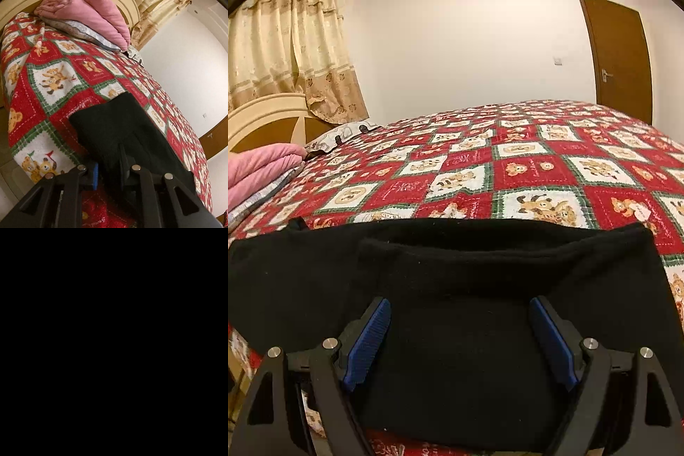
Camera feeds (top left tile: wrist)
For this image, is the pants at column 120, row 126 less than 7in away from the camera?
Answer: yes
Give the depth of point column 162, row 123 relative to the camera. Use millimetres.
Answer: 288mm
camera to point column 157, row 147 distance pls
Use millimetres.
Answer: 147mm
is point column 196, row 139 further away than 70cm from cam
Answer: yes
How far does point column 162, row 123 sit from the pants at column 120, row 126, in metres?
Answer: 0.207m
